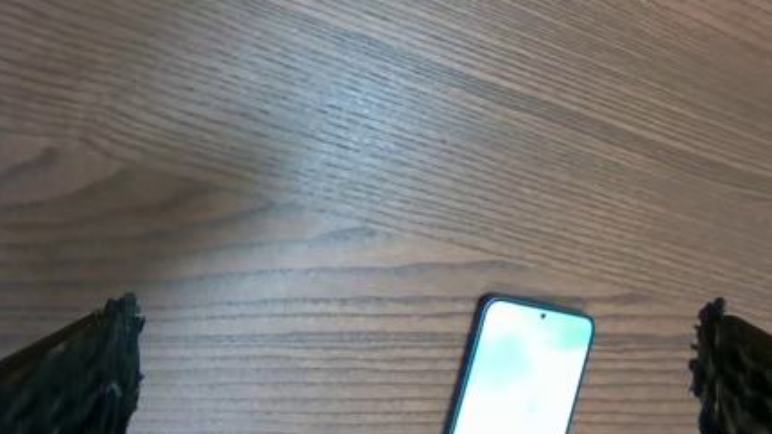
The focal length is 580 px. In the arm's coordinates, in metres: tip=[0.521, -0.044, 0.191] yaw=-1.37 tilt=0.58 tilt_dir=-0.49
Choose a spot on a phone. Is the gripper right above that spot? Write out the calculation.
Phone: pixel (532, 338)
Going straight down, the gripper lands at: (261, 195)
Error right in the image ≈ 0.147 m
Error up in the image ≈ -0.084 m
Image right, in the arm's axes = (cos(yaw), sin(yaw)) = (cos(-1.37), sin(-1.37)) = (0.199, -0.980)
Image up, in the arm's axes = (-sin(yaw), cos(yaw)) = (0.980, 0.199)
Move = error right * image right + error up * image up = 0.147 * (0.199, -0.980) + (-0.084) * (0.980, 0.199) = (-0.053, -0.161) m
New position = tip + move = (0.521, -0.044) + (-0.053, -0.161) = (0.468, -0.205) m
Distance to move = sqrt((-0.053)^2 + (-0.161)^2) = 0.169 m
Lined up (within 0.02 m)? 0.169 >= 0.02, so no
